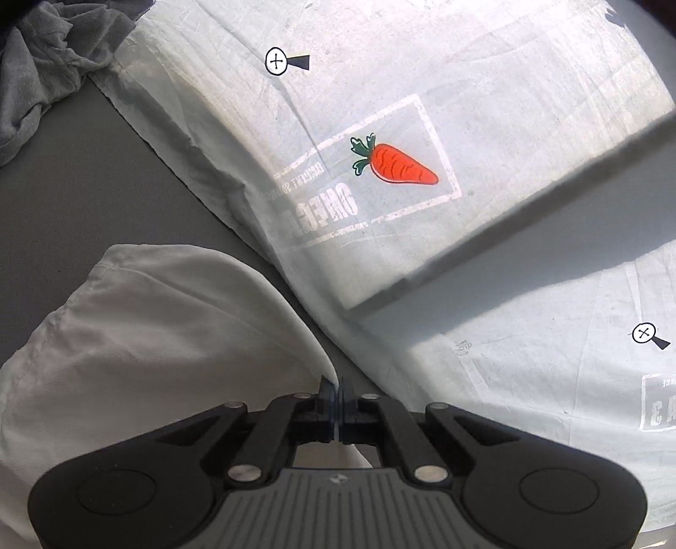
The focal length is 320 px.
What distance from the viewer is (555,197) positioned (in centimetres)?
17.0

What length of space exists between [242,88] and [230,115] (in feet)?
0.112

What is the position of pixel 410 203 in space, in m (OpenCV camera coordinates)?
(0.055, -0.081, 0.231)

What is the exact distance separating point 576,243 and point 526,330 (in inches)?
4.31

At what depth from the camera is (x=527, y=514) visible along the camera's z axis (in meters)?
0.043

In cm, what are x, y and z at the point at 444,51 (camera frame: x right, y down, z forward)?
(6.8, -16.7, 14.6)

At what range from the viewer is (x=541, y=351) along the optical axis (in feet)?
0.899

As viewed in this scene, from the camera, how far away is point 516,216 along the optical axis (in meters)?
0.193

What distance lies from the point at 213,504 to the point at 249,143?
0.306 m

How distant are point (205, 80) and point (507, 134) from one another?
0.284m

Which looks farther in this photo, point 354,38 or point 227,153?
point 227,153

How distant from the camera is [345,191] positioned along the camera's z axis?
25.4 centimetres

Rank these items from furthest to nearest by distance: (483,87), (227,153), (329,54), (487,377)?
(487,377) → (227,153) → (329,54) → (483,87)

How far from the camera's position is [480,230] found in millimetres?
213

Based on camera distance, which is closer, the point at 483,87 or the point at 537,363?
the point at 483,87

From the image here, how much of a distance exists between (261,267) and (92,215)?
0.164 meters

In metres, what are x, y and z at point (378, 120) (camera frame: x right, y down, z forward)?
(0.029, -0.139, 0.203)

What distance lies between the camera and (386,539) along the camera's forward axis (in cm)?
4.3

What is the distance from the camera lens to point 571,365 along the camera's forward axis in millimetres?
264

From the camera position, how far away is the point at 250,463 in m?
0.064

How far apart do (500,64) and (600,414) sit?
0.397 meters

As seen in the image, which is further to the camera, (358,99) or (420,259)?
(420,259)

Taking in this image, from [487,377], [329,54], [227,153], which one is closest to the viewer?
[329,54]
